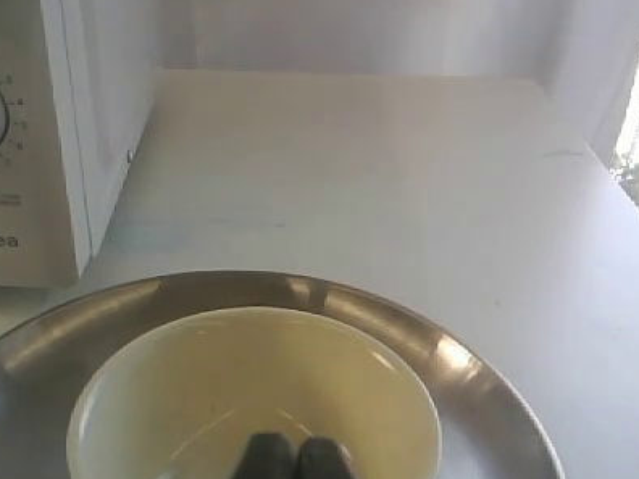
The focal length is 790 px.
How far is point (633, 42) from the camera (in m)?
0.709
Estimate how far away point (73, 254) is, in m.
0.390
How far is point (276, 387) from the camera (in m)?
0.329
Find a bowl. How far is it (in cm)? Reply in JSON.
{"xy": [167, 415], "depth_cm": 31.6}
